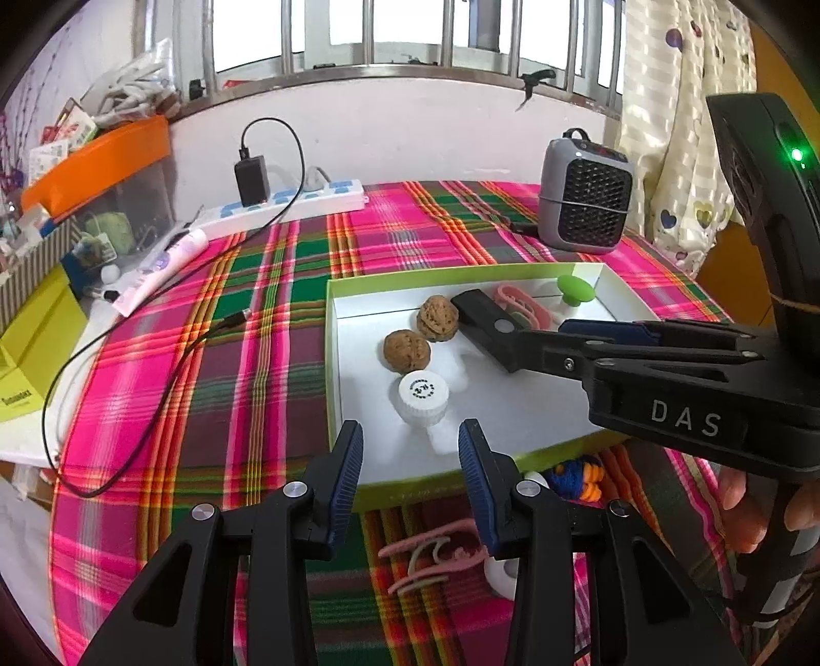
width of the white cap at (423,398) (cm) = 3
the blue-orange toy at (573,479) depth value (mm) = 131
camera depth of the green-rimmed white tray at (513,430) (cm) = 17
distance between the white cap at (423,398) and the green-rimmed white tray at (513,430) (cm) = 6
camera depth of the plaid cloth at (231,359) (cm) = 20
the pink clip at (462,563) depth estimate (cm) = 11
